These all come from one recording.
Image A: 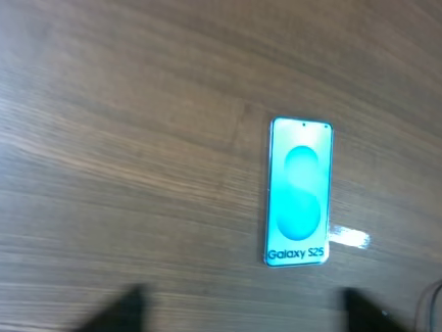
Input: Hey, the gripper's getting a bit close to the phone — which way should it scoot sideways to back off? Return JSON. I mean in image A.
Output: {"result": "left"}
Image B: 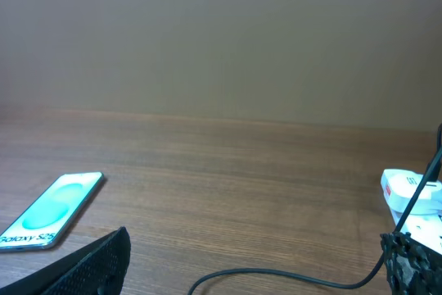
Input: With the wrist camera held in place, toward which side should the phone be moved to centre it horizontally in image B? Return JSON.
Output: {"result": "right"}
